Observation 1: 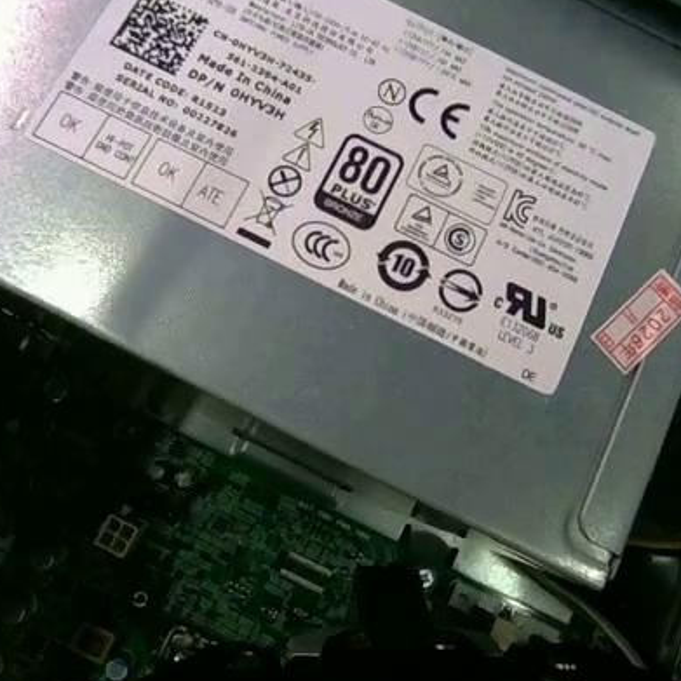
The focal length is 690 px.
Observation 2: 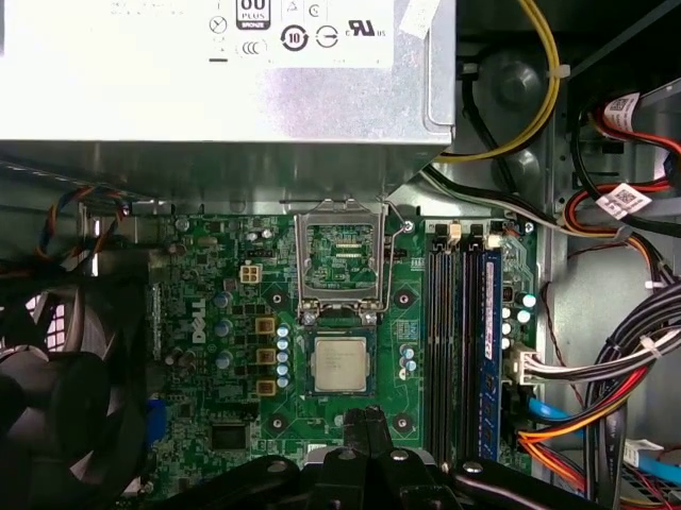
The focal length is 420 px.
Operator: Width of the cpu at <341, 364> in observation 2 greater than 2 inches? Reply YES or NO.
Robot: NO
